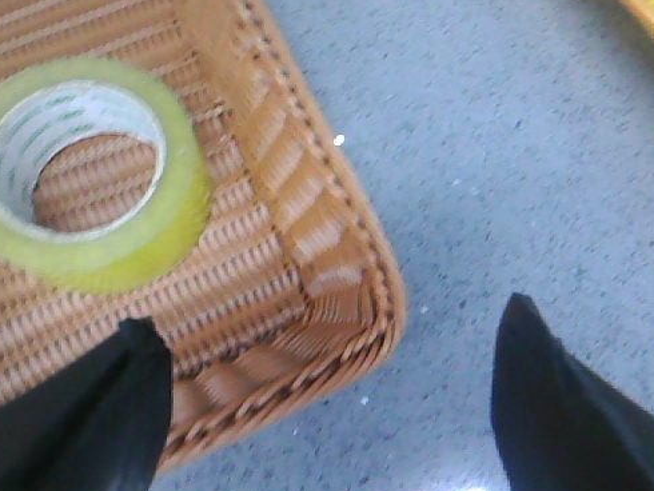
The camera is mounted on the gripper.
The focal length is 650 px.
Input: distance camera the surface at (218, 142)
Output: 36.9 centimetres
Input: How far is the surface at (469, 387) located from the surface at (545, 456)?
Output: 24.9 centimetres
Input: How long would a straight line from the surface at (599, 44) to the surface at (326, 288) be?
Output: 23.6 centimetres
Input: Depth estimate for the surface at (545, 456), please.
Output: 9.5 centimetres
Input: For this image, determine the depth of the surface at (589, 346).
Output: 34.3 centimetres
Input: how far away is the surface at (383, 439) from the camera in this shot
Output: 32.9 centimetres
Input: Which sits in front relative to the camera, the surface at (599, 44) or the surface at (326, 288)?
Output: the surface at (326, 288)
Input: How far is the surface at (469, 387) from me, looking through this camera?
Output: 33.7 centimetres
